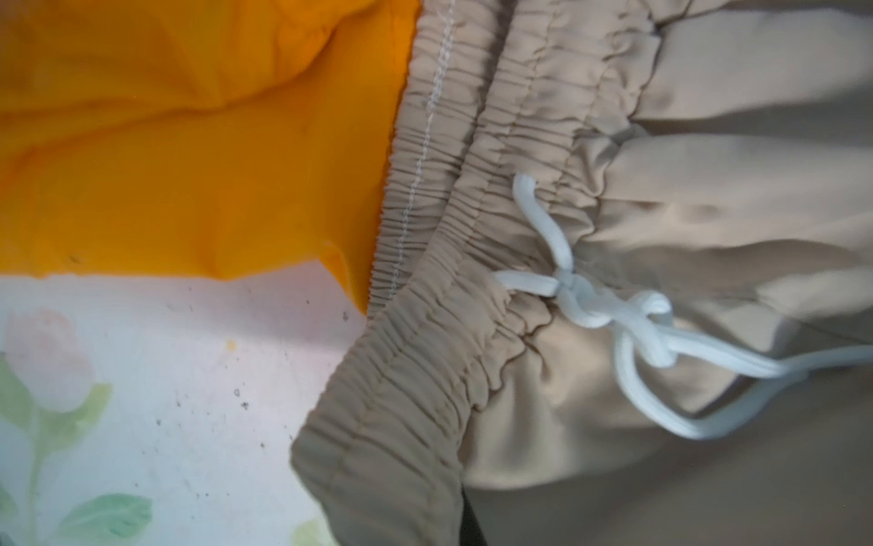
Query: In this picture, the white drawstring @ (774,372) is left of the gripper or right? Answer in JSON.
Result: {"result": "right"}
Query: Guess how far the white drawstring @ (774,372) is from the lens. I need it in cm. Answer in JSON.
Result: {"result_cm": 9.5}
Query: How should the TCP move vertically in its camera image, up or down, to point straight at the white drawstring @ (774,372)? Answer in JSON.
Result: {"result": "up"}
